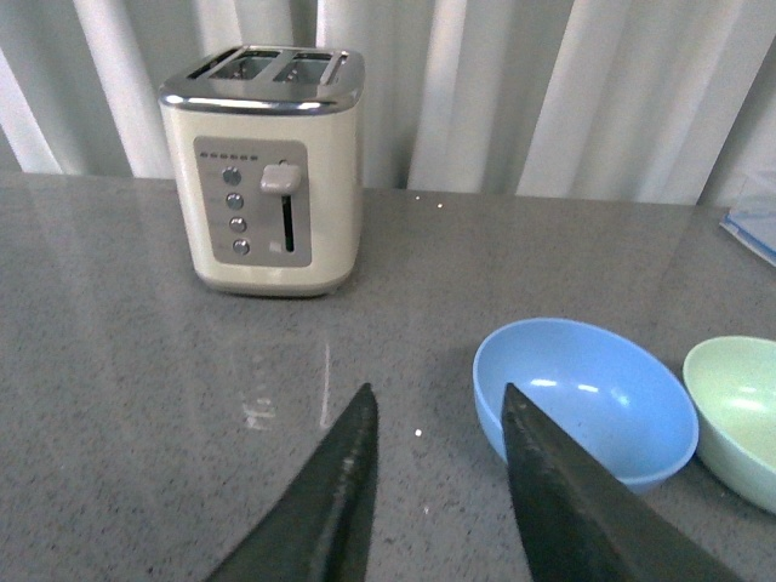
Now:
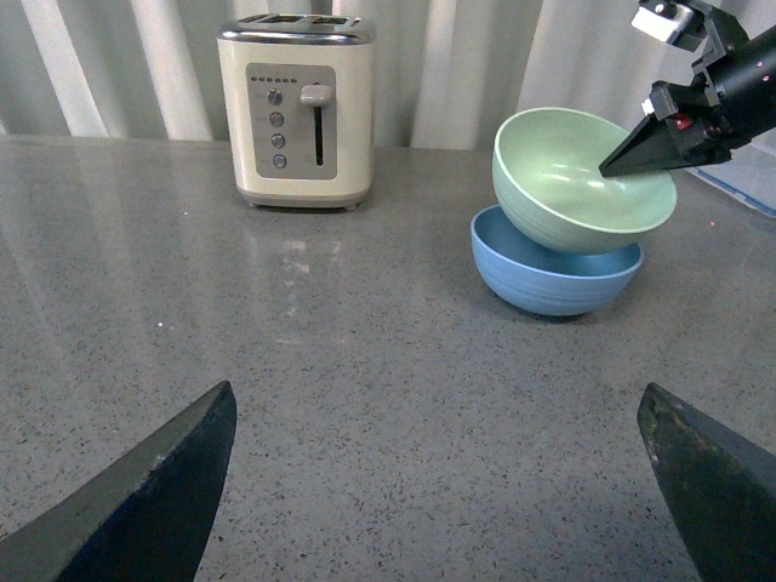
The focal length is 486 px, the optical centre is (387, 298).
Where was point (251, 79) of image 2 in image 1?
[201, 155]
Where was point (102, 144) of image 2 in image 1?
[52, 186]
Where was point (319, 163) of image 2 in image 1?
[289, 249]
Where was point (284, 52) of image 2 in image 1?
[241, 124]
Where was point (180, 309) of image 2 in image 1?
[98, 475]
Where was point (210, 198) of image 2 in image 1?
[166, 271]
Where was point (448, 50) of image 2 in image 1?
[451, 84]
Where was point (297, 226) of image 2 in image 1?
[264, 319]
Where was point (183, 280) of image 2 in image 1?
[112, 418]
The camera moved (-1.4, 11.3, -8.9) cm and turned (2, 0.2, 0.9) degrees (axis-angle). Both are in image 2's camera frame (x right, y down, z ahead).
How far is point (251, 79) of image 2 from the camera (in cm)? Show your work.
Same point in image 1: (201, 155)
Lens distortion: small
With the camera's turn undone = (201, 155) rotated by (-2, -0.2, -0.9) degrees = (199, 176)
Parallax in y = 176 − 79 = 97 px
Pixels from centre = 176 − 298 = -122 px
Depth = (focal length × move down − pixels from centre × move ahead) / parallax = (486 × 11.3 − (-122) × (-8.9)) / 97 = (5491.8 − 1085.8) / 97 = 4406 / 97 = 45.4 cm
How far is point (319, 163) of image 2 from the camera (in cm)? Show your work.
Same point in image 1: (289, 249)
Lens distortion: small
With the camera's turn undone = (289, 249) rotated by (-2, -0.2, -0.9) degrees = (287, 268)
Parallax in y = 268 − 163 = 105 px
Pixels from centre = 268 − 298 = -30 px
Depth = (focal length × move down − pixels from centre × move ahead) / parallax = (486 × 11.3 − (-30) × (-8.9)) / 105 = (5491.8 − 267) / 105 = 5224.8 / 105 = 49.8 cm
